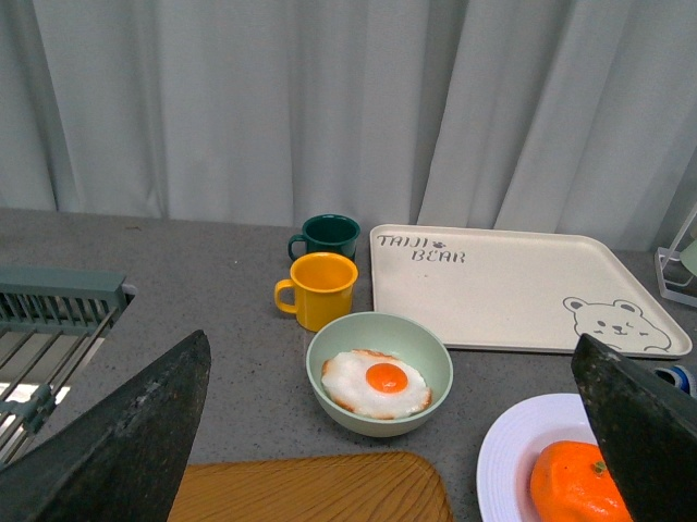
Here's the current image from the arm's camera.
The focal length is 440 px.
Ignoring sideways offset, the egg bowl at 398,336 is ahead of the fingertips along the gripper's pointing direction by two hundred eighty-two millimetres.
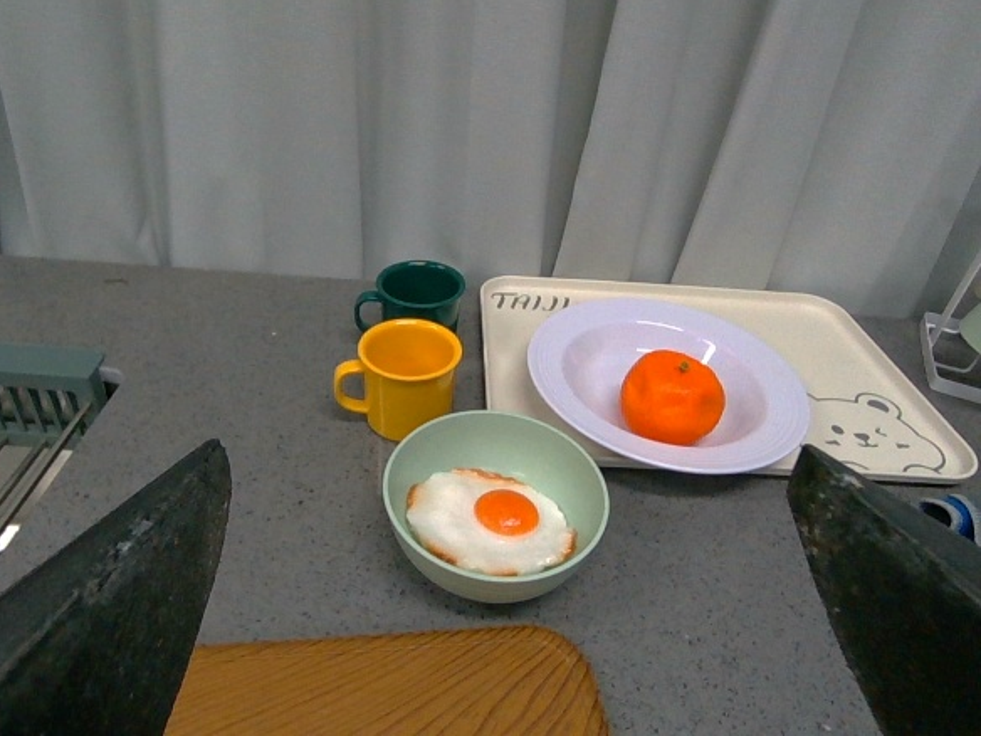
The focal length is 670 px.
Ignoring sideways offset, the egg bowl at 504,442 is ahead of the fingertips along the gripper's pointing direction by two hundred eighty-seven millimetres.
